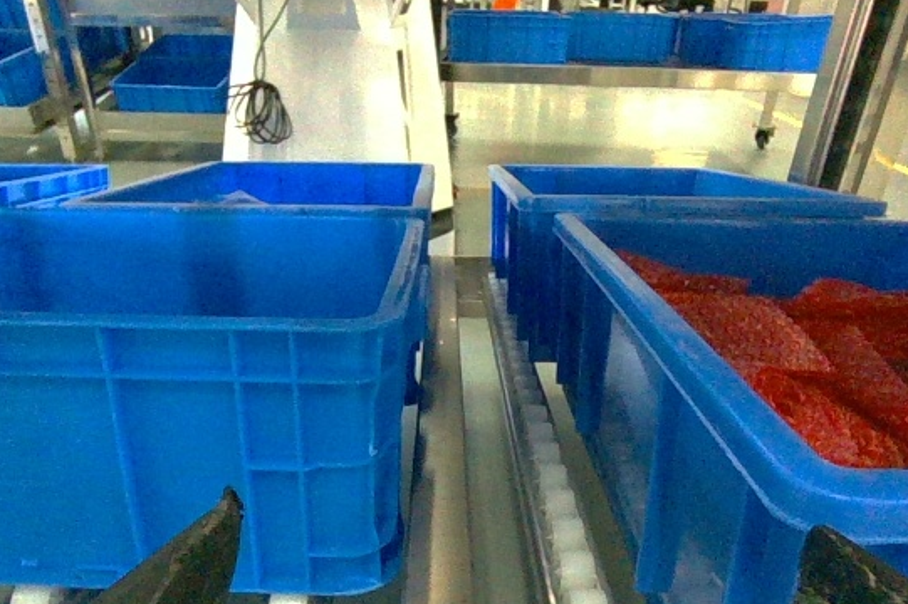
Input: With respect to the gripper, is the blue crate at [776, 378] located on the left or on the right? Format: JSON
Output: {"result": "right"}
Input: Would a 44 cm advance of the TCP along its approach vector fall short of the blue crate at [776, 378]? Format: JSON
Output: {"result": false}
